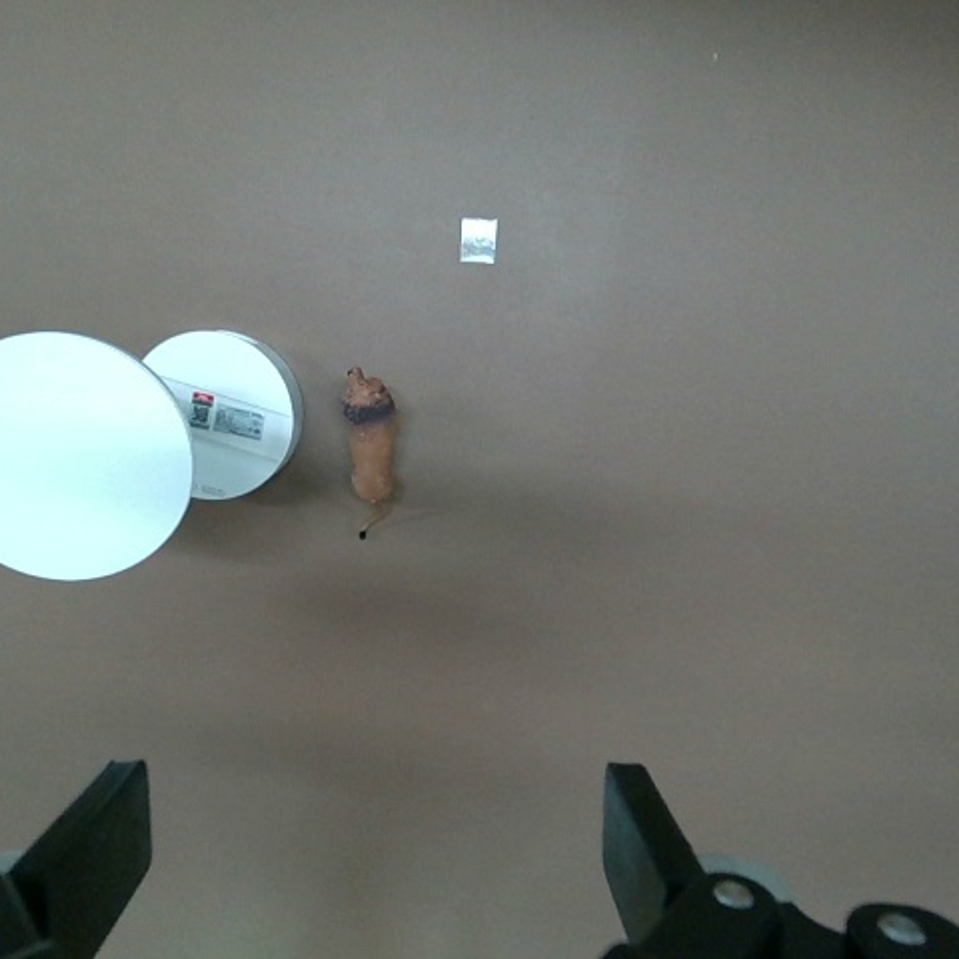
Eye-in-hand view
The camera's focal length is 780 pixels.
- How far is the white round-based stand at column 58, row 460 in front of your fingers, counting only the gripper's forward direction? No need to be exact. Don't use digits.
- nineteen centimetres
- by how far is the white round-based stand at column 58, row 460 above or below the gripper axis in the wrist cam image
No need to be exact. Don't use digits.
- up: six centimetres
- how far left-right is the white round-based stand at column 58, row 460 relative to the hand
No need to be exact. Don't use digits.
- left: sixteen centimetres
